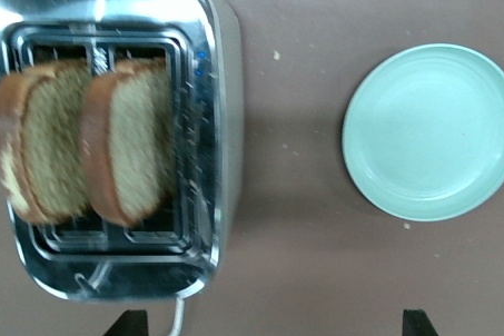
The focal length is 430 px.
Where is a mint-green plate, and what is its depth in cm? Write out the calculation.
Location: (432, 129)
Edges: (432, 45), (432, 220)
Apparent size = 220 − 45 = 175 px
Actual size ≈ 20.0 cm
Depth = focal length × actual size ÷ apparent size = 430 × 20.0 ÷ 175 = 49.1 cm
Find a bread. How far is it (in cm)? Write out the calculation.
Location: (37, 107)
Edges: (38, 224), (41, 64)
Apparent size = √((41 − 38)² + (224 − 64)²) = 160 px
Actual size ≈ 10.3 cm
Depth = focal length × actual size ÷ apparent size = 430 × 10.3 ÷ 160 = 27.7 cm
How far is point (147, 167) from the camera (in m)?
0.298
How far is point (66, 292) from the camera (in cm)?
32.4
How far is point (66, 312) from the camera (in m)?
0.529
